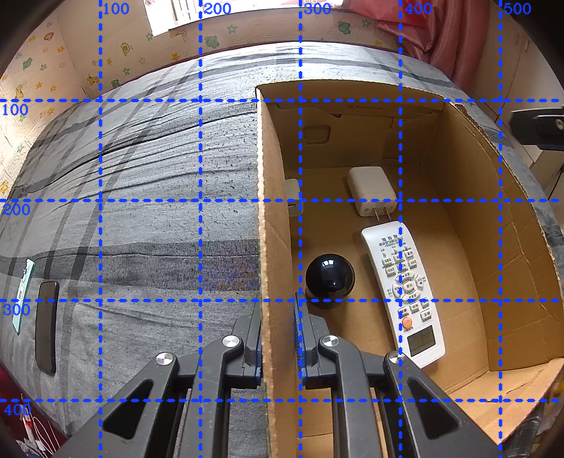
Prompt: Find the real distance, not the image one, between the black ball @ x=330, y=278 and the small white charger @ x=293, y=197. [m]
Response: 0.089

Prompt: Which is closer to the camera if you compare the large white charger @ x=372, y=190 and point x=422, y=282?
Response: point x=422, y=282

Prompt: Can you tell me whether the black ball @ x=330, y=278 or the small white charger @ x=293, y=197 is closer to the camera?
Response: black ball

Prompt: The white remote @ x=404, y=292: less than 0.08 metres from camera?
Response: Nope

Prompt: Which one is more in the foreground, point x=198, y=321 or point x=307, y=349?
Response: point x=307, y=349

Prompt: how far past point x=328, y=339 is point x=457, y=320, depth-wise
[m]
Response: 0.072

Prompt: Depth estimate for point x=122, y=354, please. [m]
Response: 0.160

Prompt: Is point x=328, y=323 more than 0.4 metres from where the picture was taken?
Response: Nope

